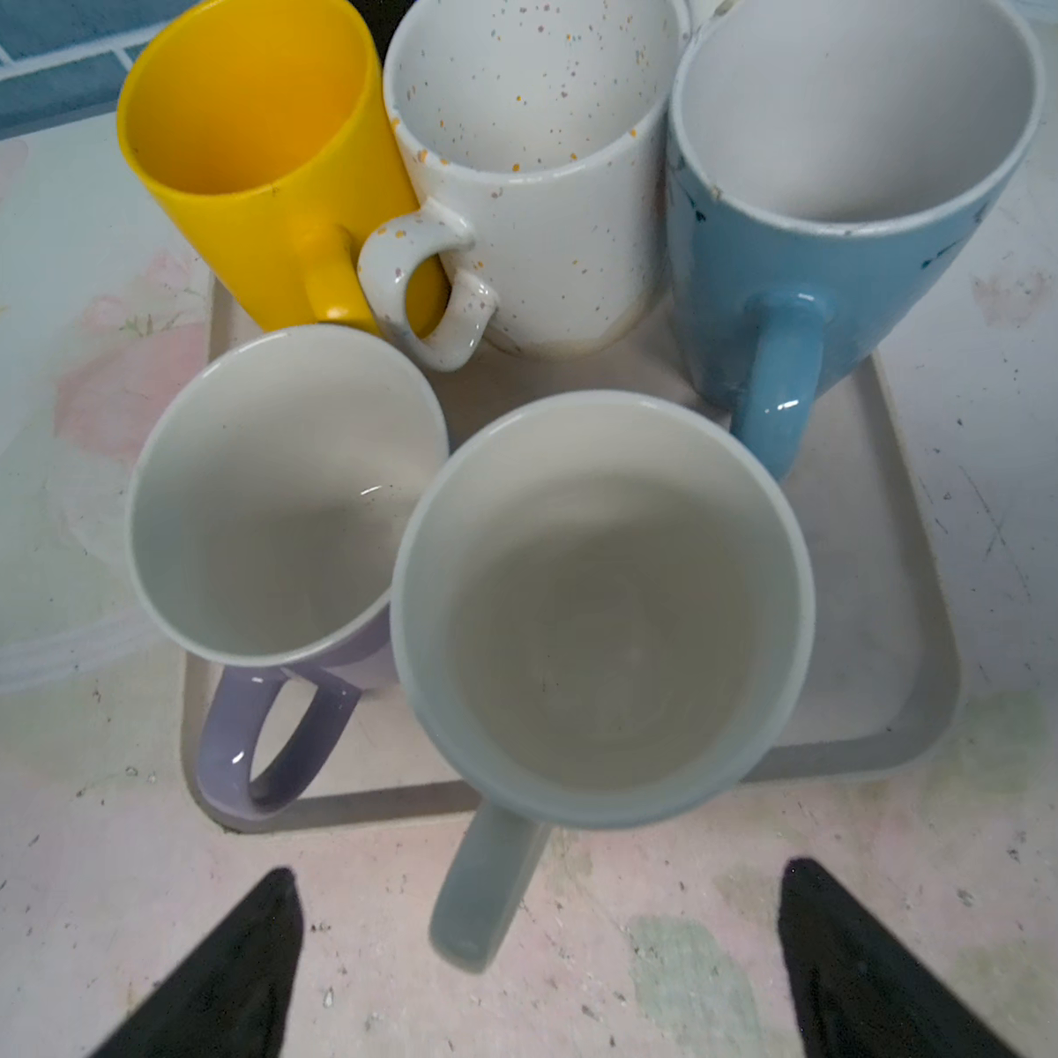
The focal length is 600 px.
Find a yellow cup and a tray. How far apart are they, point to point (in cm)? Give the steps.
Yellow cup: pixel (269, 63), depth ≈ 19.5 cm
Tray: pixel (881, 696), depth ≈ 20.0 cm
Gap across the image ≈ 28.1 cm
Depth gap = 20.0 − 19.5 = 0.5 cm
Total distance = √(gap across the image² + depth gap²) = √(28.1² + 0.5²) = 28.1 cm
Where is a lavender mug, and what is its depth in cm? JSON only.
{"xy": [293, 457], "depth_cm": 19.5}
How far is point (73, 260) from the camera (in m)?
0.309
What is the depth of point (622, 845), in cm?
19.9
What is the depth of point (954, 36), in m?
0.152
